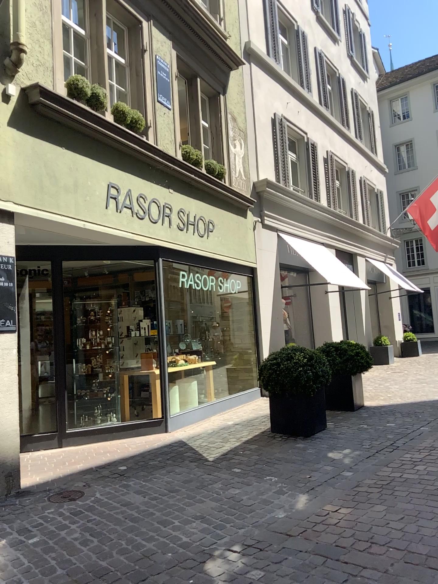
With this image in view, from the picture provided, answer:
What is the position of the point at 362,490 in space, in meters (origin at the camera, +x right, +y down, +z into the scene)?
(1.07, 1.50, 3.65)

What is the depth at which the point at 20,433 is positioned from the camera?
450cm

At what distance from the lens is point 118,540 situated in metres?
3.09

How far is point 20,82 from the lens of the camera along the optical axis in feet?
15.2

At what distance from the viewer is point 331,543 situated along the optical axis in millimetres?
2842

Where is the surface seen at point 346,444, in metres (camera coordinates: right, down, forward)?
(1.30, 1.58, 4.98)

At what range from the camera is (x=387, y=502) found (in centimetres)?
339

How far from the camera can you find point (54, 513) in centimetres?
353

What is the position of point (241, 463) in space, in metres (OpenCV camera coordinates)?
(0.21, 1.63, 4.59)

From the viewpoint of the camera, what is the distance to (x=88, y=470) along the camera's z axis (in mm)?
4543

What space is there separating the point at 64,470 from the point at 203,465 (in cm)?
129

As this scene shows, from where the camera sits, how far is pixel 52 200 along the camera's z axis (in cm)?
462

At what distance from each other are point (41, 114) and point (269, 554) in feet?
13.8

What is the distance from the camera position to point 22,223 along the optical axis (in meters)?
4.61
